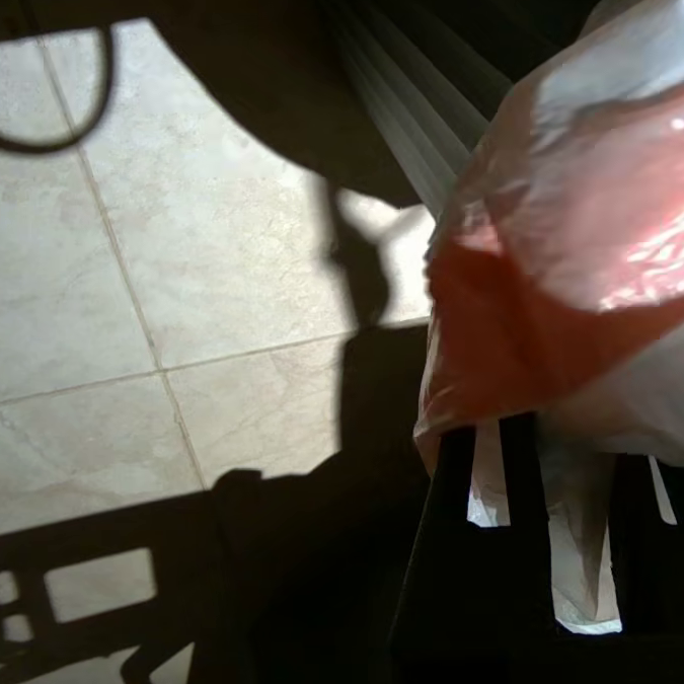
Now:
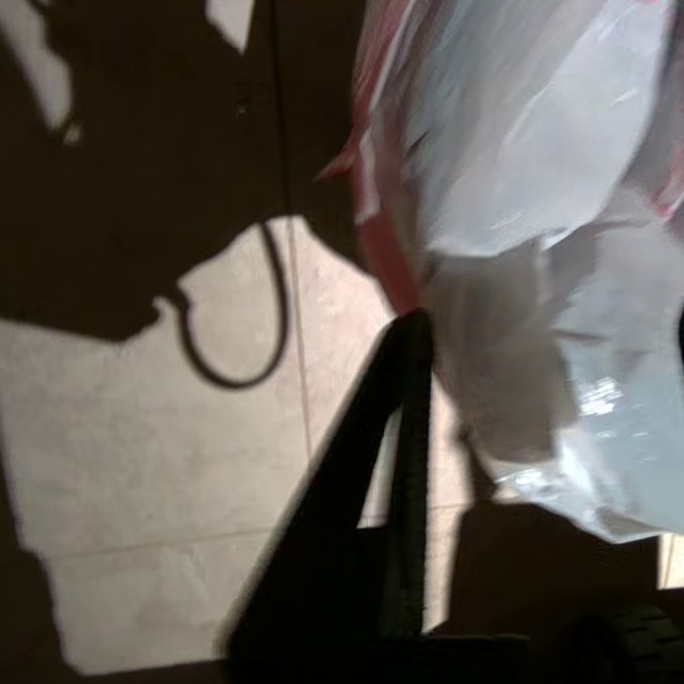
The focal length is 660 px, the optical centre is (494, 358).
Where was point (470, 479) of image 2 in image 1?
[350, 305]
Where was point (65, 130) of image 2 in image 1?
out of view
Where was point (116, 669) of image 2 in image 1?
out of view
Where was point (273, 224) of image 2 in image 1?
out of view
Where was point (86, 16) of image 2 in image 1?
out of view
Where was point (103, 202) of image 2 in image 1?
out of view
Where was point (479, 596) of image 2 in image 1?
[373, 425]
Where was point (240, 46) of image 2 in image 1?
out of view
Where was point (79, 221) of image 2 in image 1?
out of view
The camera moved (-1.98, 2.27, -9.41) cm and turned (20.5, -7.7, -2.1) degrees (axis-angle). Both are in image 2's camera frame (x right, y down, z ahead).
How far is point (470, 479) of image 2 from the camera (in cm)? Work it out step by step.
In image 1: (350, 305)
Lens distortion: small
With the camera's turn undone = (350, 305) rotated by (-20.5, 7.7, 2.1) degrees = (436, 541)
Parallax in y = 541 - 479 = 62 px
Pixels from centre = 541 - 358 = 183 px
Depth = (focal length * move down - pixels from centre * move ahead) / parallax = (660 * 2.27 - 183 * (-9.41)) / 62 = (1498.2 - (-1722.03)) / 62 = 3220.23 / 62 = 51.9 cm
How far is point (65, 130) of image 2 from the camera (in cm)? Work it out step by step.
In image 1: out of view, so can't triangulate
Depth ~ 36.1 cm
